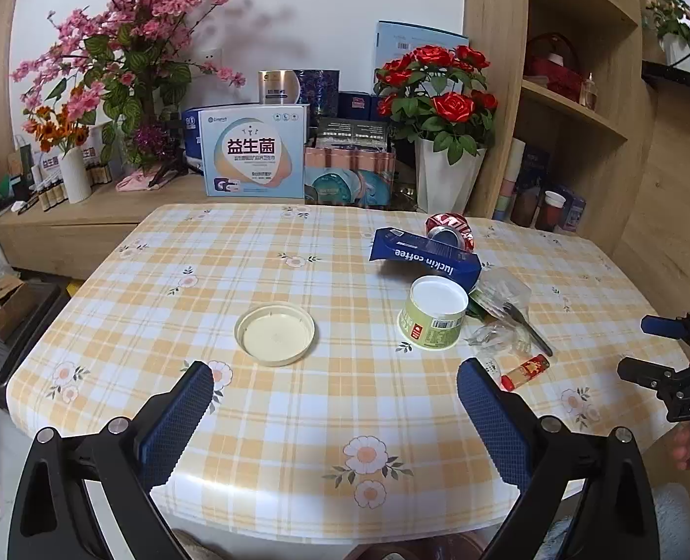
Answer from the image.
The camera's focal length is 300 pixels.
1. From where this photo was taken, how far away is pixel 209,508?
About 7.3 inches
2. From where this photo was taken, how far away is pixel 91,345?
About 11.1 inches
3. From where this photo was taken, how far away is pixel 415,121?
About 22.9 inches
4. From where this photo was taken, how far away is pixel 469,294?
About 14.9 inches
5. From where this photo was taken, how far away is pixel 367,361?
About 12.7 inches
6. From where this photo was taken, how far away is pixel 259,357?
About 12.1 inches
